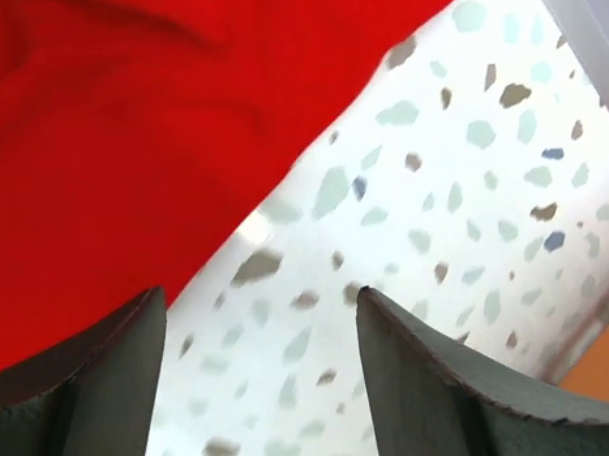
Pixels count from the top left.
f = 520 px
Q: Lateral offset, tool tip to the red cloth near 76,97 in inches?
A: left 2.8
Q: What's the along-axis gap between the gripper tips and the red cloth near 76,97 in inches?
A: 3.4
